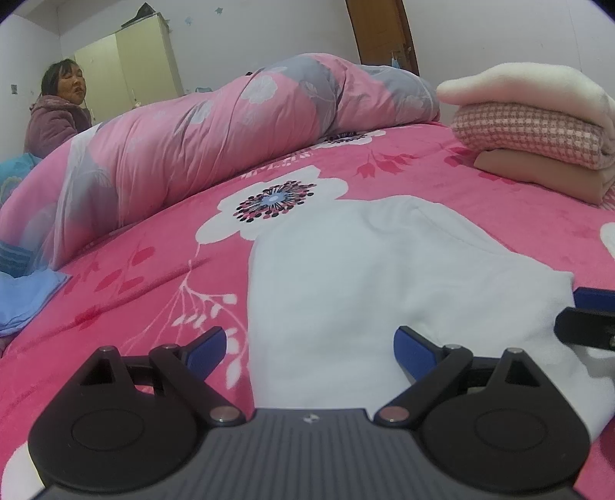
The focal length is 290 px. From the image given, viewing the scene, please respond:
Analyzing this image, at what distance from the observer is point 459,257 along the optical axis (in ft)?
0.606

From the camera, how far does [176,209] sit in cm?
53.2

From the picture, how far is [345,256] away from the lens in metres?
0.207

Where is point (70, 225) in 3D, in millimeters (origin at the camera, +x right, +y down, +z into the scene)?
(-521, -82, 453)

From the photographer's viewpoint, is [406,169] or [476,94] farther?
[406,169]

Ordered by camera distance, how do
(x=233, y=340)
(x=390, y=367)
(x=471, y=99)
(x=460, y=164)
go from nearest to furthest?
(x=390, y=367) < (x=233, y=340) < (x=471, y=99) < (x=460, y=164)

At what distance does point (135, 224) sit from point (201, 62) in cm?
212.4

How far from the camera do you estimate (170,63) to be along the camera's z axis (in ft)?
5.018

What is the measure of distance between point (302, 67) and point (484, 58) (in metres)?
1.164

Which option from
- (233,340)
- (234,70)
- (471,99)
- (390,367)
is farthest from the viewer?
(234,70)

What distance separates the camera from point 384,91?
2.366ft

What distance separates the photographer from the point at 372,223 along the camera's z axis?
241mm

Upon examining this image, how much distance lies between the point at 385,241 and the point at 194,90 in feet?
8.032

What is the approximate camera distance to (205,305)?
0.816ft

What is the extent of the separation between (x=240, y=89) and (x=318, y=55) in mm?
278

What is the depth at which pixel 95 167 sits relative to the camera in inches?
17.63

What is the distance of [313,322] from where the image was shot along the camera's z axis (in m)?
0.165

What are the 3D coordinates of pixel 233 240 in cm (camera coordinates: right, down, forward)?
(-10.0, -3.0, 35.9)

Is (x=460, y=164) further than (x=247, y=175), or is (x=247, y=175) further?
(x=247, y=175)

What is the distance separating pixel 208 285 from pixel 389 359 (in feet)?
0.672

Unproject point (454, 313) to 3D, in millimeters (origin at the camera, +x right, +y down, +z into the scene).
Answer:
(82, 28, 149)

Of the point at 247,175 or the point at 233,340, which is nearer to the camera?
the point at 233,340

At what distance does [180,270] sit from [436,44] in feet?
6.263
